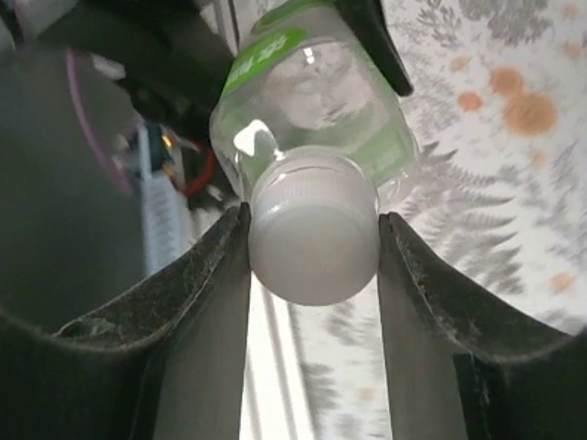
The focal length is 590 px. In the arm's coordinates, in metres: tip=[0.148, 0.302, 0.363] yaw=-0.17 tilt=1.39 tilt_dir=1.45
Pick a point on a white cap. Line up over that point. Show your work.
White cap: at (314, 231)
Going straight down, the gripper lands at: (317, 221)
Error right in the image ≈ 0.002 m
Error up in the image ≈ -0.008 m
Image right, in the arm's axes = (cos(yaw), sin(yaw)) = (cos(-0.17), sin(-0.17)) = (0.986, -0.169)
Image up, in the arm's axes = (-sin(yaw), cos(yaw)) = (0.169, 0.986)
Move = error right × image right + error up × image up = 0.002 × (0.986, -0.169) + (-0.008) × (0.169, 0.986) = (0.001, -0.008) m
Goal = tip + move = (0.148, 0.302) + (0.001, -0.008) = (0.149, 0.294) m
Distance to move = √(0.001² + (-0.008)²) = 0.008 m
Lined up to begin with (within 0.02 m)? 0.008 < 0.02, so yes
